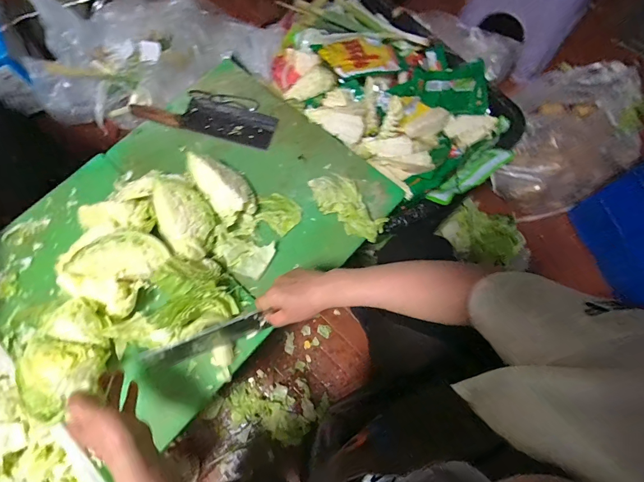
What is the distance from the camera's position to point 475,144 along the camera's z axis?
2.580 feet

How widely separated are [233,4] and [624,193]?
4.921 ft

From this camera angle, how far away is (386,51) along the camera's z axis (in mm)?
803

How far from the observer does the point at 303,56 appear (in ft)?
2.705

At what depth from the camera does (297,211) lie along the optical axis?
0.683 meters

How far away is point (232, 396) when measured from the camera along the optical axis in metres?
0.846

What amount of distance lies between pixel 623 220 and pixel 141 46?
140.9 cm

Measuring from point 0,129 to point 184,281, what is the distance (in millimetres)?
1017

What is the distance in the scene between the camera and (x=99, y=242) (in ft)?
1.865

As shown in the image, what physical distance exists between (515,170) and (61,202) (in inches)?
43.86

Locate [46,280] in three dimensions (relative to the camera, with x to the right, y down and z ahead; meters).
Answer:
(-0.528, 0.076, 0.649)

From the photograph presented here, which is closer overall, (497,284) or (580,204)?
(497,284)

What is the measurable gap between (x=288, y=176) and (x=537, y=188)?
0.700m

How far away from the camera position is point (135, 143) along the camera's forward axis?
755 mm

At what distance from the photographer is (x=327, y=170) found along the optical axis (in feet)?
2.348

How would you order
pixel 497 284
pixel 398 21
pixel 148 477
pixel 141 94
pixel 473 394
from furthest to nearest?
pixel 141 94, pixel 398 21, pixel 148 477, pixel 497 284, pixel 473 394

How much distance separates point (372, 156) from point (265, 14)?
0.950 meters

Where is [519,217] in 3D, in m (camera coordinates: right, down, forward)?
(0.611, -0.072, 1.050)

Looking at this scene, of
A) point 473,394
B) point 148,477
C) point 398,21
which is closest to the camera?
point 473,394

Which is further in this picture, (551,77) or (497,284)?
(551,77)

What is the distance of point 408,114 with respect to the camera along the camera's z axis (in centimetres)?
79.8

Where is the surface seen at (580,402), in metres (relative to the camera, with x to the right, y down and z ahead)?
(0.148, 0.093, 0.194)
